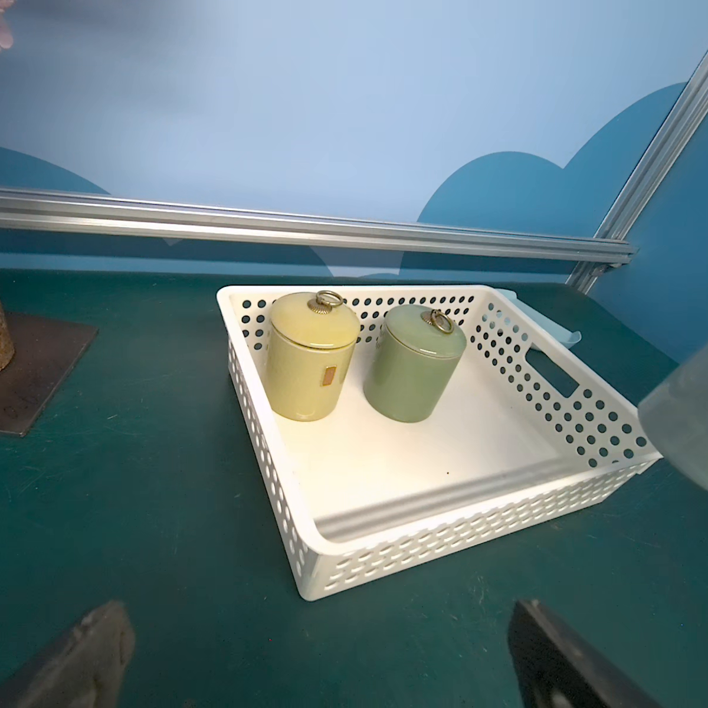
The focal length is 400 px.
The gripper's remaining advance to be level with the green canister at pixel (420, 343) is 260 millimetres.
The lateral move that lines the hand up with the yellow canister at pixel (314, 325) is 5 millimetres to the left.
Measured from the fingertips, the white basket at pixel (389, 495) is 240 millimetres away.
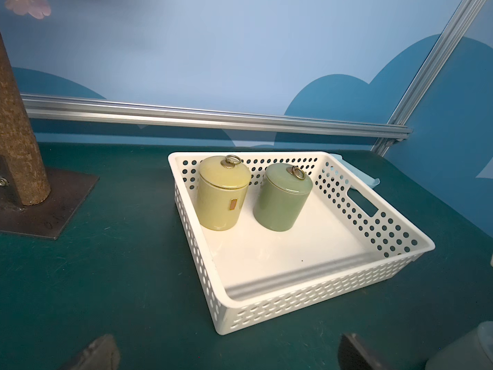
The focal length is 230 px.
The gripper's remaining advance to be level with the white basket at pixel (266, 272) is 192 millimetres.
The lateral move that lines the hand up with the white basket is 54 millimetres to the right.
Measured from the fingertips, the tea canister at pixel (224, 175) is 247 millimetres away.
